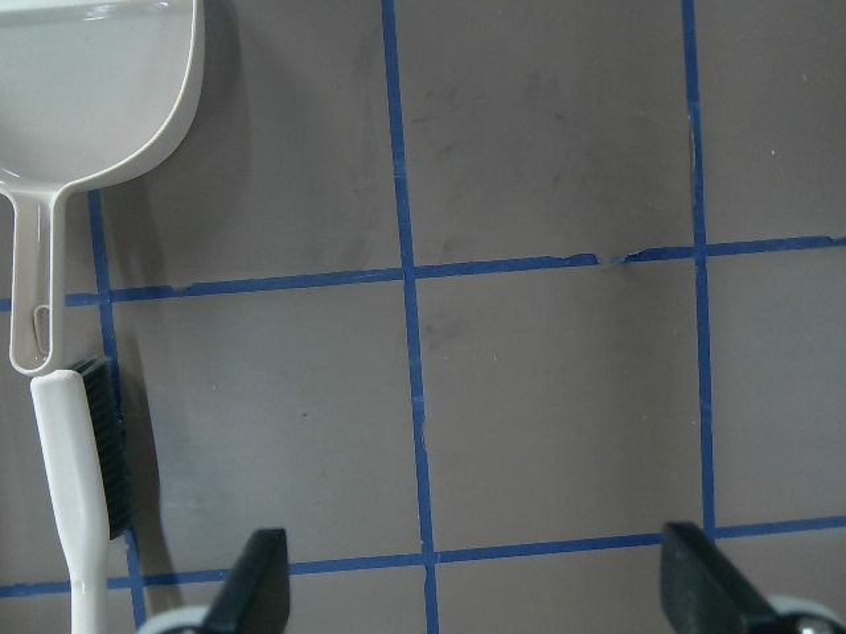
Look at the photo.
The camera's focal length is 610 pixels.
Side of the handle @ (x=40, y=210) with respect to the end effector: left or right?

Left.

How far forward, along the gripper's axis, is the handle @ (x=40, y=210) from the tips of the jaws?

287 mm.

